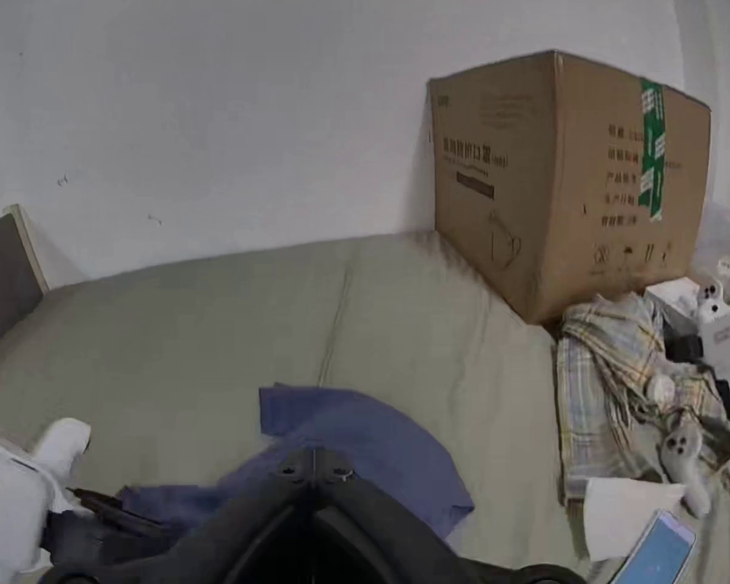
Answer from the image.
- From where this photo was taken, how far away is point <91, 83>? Roughly is fine.
- 719 mm
- Compared with point <230, 485>, is point <388, 175> closer to the camera? (Y/N)
- N
- Does point <214, 306> appear closer to the camera than point <36, 282> in this picture? (Y/N)
- Y
- Can you tell me which is farther away, point <228, 75> or point <581, 411>?
- Point <228, 75>
- What distance is there between point <36, 282> and point <228, 75>? Roughly is fine.
- 1046 mm
- Compute the norm of the vector from point <214, 306> to point <388, 175>. Roughly is fine.
- 653 mm
